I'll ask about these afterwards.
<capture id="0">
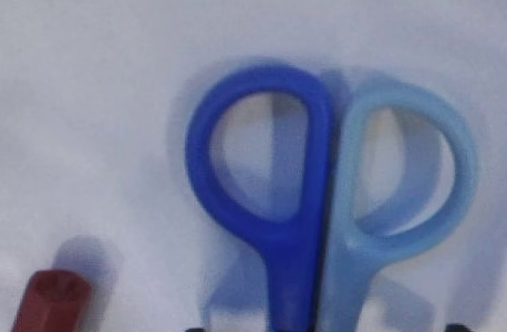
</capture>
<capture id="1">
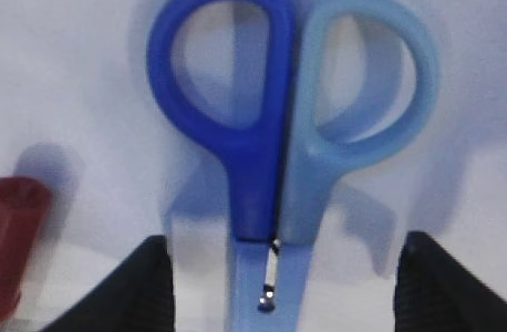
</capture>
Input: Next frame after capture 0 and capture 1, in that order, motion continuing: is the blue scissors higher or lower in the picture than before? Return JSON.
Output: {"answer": "higher"}
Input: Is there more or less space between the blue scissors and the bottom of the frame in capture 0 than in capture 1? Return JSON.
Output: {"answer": "less"}
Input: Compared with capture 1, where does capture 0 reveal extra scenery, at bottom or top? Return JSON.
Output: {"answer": "top"}
